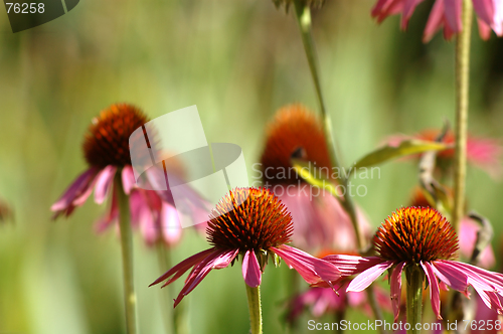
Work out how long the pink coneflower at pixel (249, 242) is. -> About 3.0 inches
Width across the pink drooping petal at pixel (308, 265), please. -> About 0.4 inches
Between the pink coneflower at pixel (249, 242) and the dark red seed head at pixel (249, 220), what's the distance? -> About 0.4 inches
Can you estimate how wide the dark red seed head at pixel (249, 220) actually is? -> About 1.4 inches
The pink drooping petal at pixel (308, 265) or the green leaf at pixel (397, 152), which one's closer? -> The pink drooping petal
